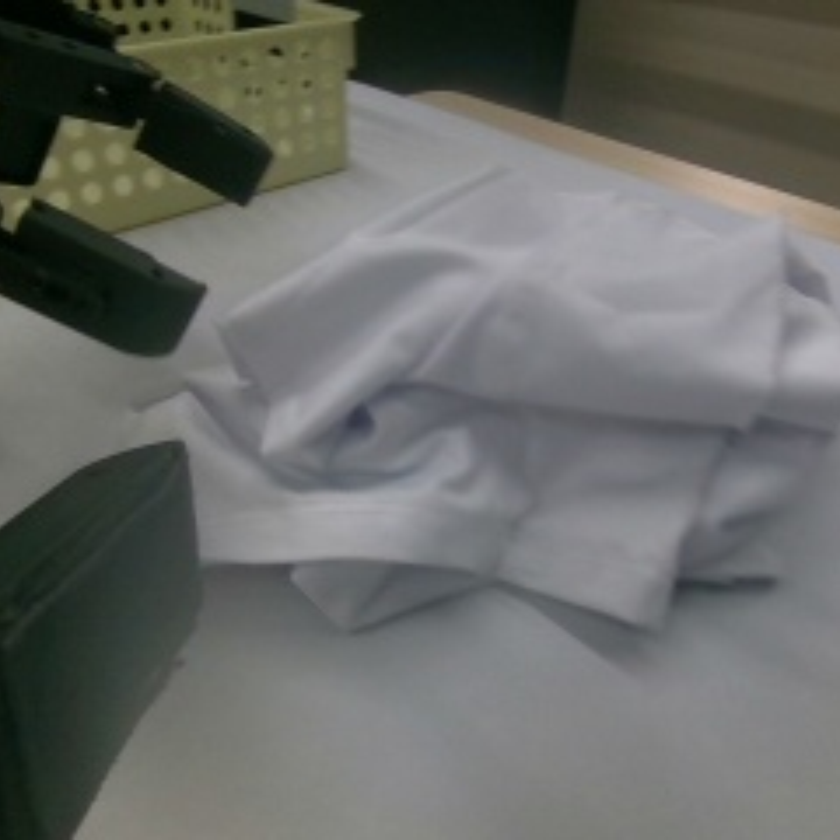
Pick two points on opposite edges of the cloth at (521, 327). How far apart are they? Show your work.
Physical span ≈ 11.2 cm
Opposite edges: (521, 180), (521, 586)
Span in the image = 586 - 180 = 406 px
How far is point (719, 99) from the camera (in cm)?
144.4
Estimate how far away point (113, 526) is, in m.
0.07
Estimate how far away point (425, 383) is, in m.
0.19
